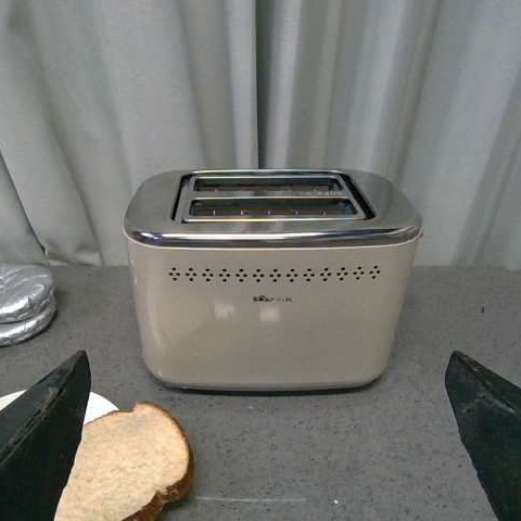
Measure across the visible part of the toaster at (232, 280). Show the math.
Physical size ≈ 23.1 cm
Edge pixels: (131, 280), (407, 280)
Size in the image = 407 - 131 = 276 px
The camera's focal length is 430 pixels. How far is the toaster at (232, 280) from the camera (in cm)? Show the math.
Depth = focal length · physical size / size in the image = 430 · 23.1 / 276 = 36.0 cm
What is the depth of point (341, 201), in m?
0.388
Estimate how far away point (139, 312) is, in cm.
39.3
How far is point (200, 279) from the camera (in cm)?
34.6
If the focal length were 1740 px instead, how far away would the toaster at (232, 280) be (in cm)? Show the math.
Depth = focal length · physical size / size in the image = 1740 · 23.1 / 276 = 145.6 cm
